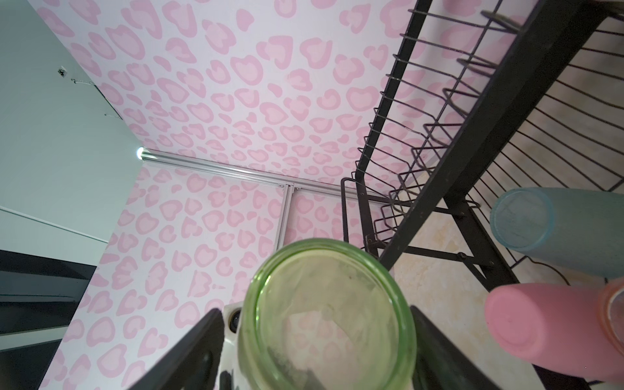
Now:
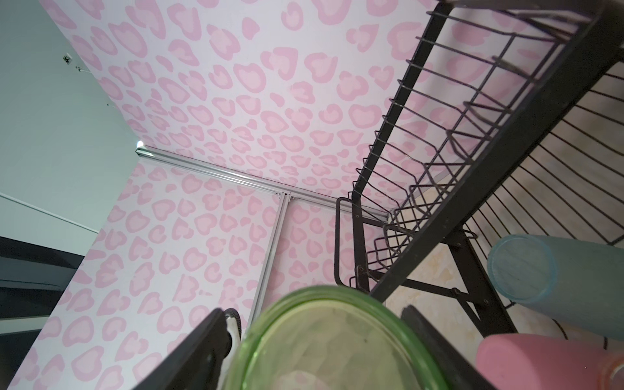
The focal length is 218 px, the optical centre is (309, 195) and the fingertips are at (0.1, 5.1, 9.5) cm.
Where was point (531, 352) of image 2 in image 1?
[535, 296]
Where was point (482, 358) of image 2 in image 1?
[489, 310]
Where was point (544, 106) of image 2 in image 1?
[531, 49]
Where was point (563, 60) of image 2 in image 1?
[545, 2]
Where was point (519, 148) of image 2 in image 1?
[510, 93]
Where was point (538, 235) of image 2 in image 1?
[535, 187]
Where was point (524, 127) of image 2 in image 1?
[513, 71]
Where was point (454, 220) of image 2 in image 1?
[455, 172]
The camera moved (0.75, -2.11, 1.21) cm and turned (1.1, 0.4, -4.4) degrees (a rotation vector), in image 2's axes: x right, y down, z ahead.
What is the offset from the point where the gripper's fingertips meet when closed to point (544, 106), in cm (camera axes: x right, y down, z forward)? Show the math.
In image 1: (531, 49)
Lens distortion: small, but non-square pixels can throw off triangulation
Estimated depth ≈ 10.7 cm
Right of the camera ≈ 11.6 cm
Down from the camera ≈ -4.1 cm
From the fingertips = (right, down, depth) − fingertips = (11.6, -4.1, 10.7) − (0.1, 5.1, 9.5) = (11.5, -9.2, 1.2) cm
Between the fingers? no
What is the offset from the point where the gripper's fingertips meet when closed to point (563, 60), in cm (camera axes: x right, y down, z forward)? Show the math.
In image 1: (545, 2)
Lens distortion: small, but non-square pixels can throw off triangulation
Estimated depth ≈ 9.7 cm
Right of the camera ≈ 11.3 cm
Down from the camera ≈ -5.6 cm
From the fingertips = (right, down, depth) − fingertips = (11.3, -5.6, 9.7) − (0.1, 5.1, 9.5) = (11.2, -10.7, 0.2) cm
Between the fingers? no
